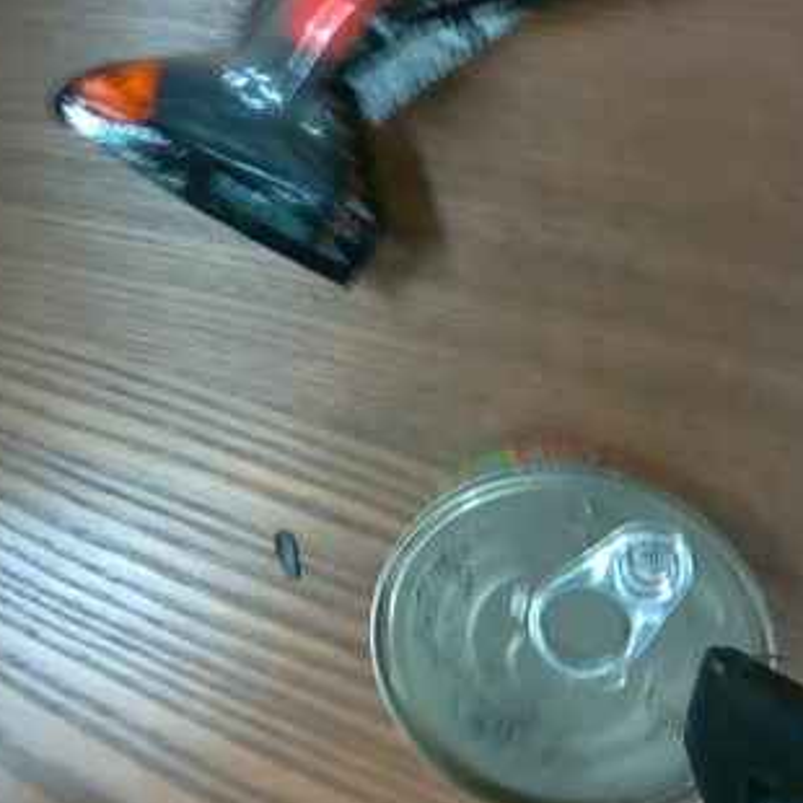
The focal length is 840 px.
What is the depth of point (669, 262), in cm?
17.7
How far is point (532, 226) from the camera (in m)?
0.18
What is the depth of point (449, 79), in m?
0.18
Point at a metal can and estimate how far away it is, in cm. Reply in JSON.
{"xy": [565, 586], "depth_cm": 16.6}
